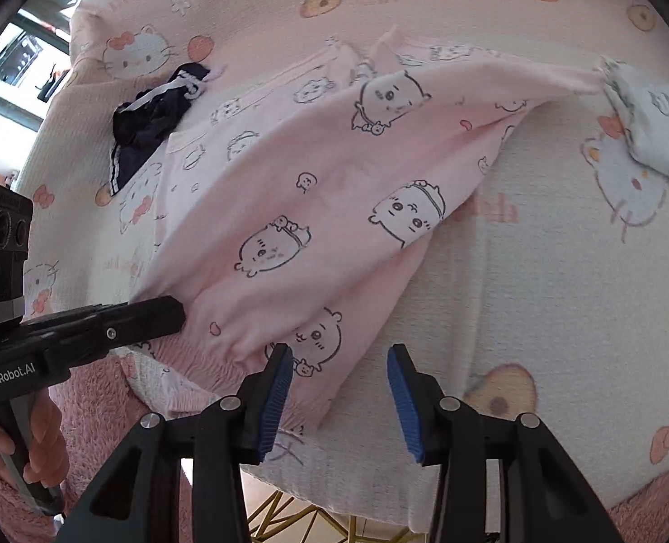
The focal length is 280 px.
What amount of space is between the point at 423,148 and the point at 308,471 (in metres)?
0.22

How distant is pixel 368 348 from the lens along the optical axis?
159 millimetres

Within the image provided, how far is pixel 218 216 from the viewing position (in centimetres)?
13.4

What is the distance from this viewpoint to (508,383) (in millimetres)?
124

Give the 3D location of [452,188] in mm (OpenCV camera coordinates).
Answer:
(68, -49, 146)

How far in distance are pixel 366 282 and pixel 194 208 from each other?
0.10m

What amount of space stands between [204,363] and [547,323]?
198 millimetres

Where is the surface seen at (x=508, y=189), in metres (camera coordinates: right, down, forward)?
(0.111, -0.055, 0.148)

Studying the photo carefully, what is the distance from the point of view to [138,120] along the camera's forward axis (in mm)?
348

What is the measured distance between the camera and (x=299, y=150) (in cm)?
13.7

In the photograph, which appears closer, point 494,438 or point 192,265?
point 494,438

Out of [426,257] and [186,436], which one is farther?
[426,257]

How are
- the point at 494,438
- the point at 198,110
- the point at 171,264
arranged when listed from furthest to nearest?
the point at 198,110, the point at 171,264, the point at 494,438

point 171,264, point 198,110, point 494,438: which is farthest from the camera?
point 198,110

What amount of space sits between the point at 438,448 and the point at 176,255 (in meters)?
0.14

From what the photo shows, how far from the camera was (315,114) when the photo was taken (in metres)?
0.13

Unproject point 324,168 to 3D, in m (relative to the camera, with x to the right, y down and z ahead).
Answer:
(-0.005, -0.056, 0.144)

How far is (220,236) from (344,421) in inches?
5.15

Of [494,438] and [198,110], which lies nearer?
[494,438]

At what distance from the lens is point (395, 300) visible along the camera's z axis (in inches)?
5.99

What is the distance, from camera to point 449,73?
0.13 m

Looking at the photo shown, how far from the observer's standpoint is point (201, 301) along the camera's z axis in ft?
0.46

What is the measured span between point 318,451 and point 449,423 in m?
0.13
